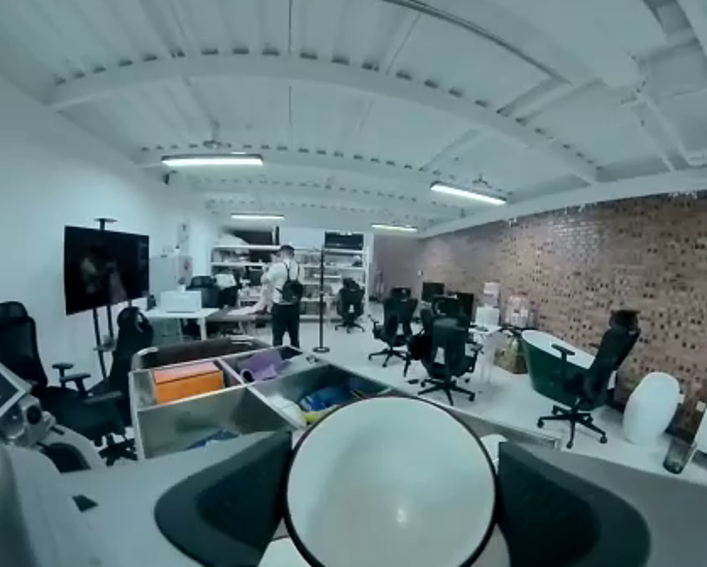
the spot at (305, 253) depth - 5.35 m
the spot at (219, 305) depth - 3.84 m
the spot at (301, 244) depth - 5.42 m
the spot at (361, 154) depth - 3.34 m
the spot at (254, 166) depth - 3.93 m
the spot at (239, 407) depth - 0.49 m
